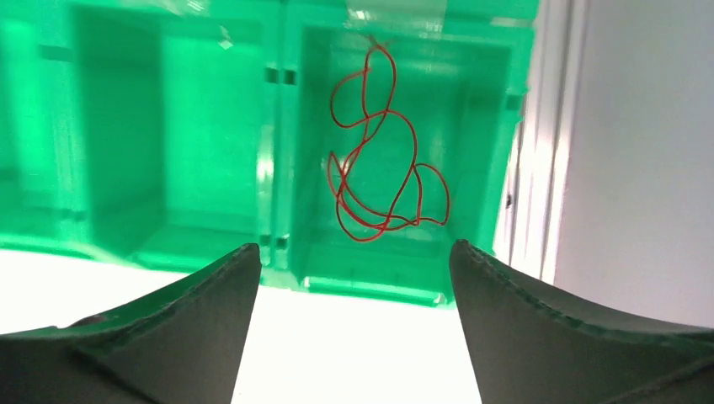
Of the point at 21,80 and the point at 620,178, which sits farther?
the point at 21,80

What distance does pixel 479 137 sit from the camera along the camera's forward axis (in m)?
0.21

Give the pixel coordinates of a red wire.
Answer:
(379, 168)

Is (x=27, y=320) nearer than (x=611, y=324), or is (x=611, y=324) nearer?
(x=611, y=324)

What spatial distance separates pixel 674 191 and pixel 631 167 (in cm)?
3.4

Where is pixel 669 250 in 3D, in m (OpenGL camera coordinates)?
(0.173, -0.025, -0.200)

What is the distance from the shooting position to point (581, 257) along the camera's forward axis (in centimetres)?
27.3

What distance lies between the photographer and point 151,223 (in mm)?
273

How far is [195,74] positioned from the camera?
261 mm

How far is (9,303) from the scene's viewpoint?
328mm

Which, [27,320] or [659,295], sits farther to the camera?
[27,320]

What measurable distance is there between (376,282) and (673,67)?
8.31 inches

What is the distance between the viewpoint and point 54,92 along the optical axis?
197mm

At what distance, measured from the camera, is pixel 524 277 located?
0.10 meters

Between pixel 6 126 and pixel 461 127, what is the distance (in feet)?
1.12

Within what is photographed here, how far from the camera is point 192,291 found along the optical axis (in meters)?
0.09

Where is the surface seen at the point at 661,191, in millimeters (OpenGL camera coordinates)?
(174, 8, -206)

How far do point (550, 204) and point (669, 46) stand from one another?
0.13 metres
